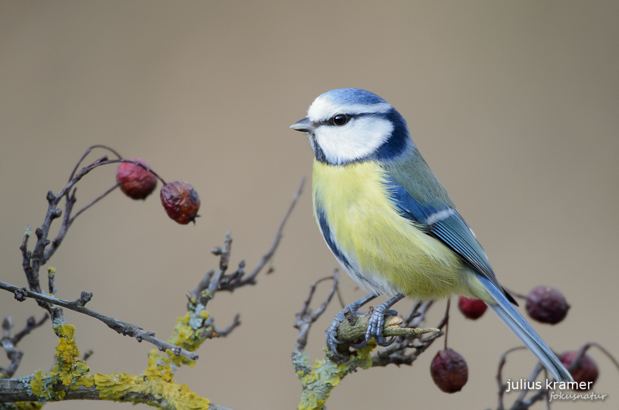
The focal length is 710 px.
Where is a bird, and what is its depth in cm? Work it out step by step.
Position in the image: (397, 219)
Edge pixels: (310, 105), (560, 380)
Span in pixels = √((560 − 310)² + (380 − 105)²) = 372 px
Real span ≈ 10.7 cm
Depth = focal length × real span / span in pixels = 710 × 10.7 / 372 = 20.4 cm
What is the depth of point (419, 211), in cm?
20.3
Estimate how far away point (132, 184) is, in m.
0.174
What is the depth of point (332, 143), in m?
0.211
